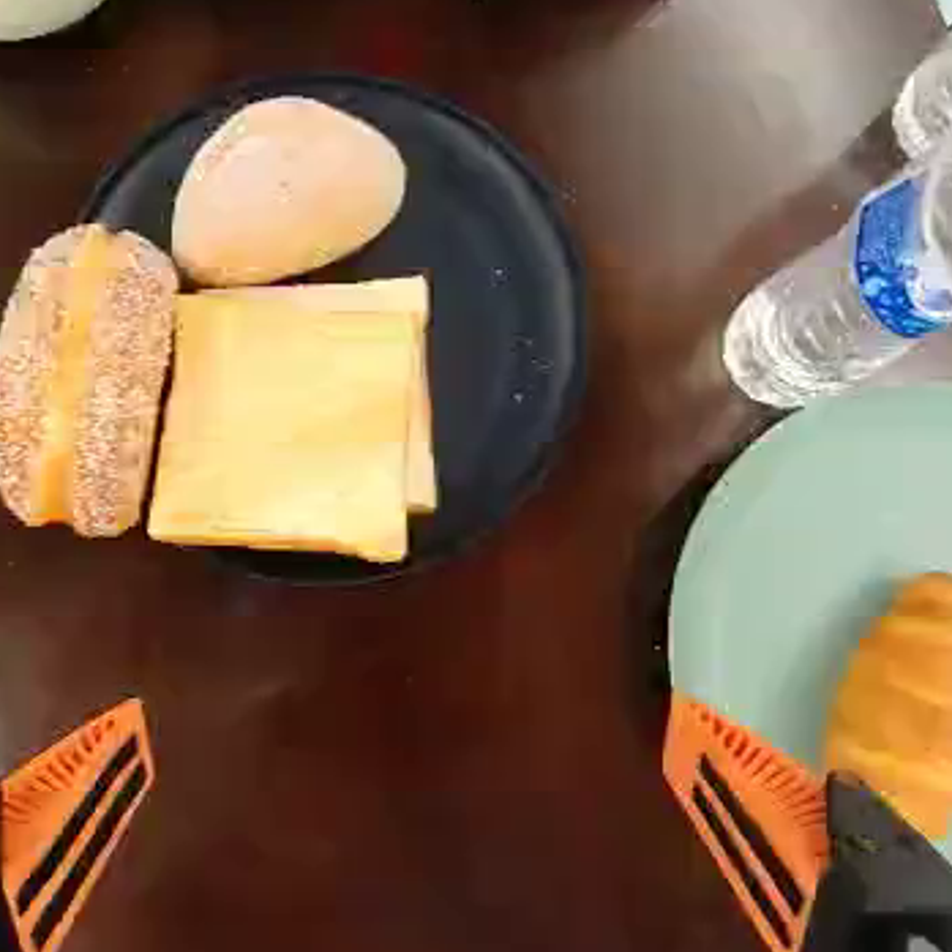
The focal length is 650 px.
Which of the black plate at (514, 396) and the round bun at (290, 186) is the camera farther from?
black plate
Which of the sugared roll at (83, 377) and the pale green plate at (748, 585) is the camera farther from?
pale green plate
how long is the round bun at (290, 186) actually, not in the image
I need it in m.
0.107
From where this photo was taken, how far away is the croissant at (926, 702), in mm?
276
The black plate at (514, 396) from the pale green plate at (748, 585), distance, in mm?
145
